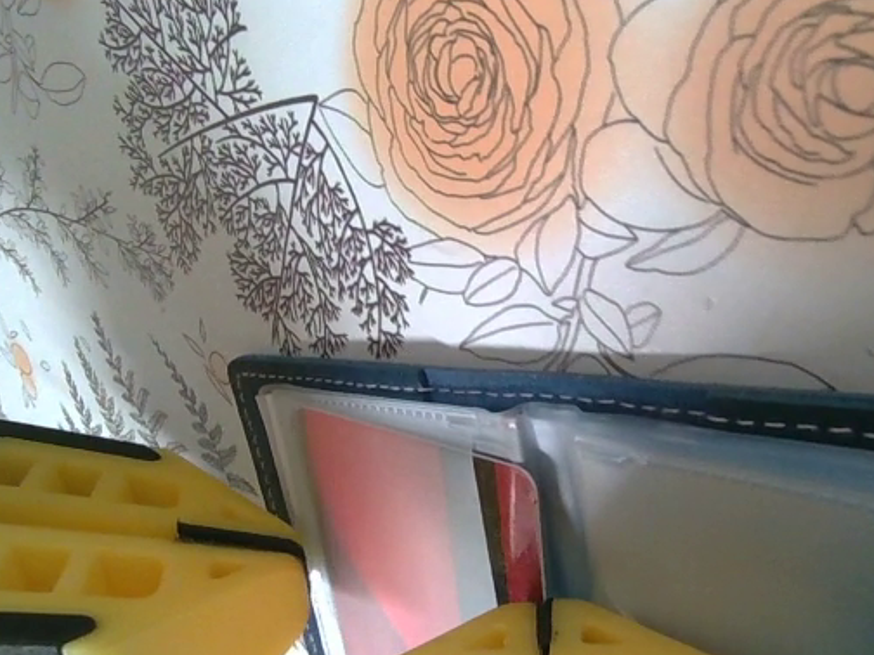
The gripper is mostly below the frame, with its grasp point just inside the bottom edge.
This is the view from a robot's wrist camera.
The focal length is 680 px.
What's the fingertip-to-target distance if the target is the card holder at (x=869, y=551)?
4.5cm
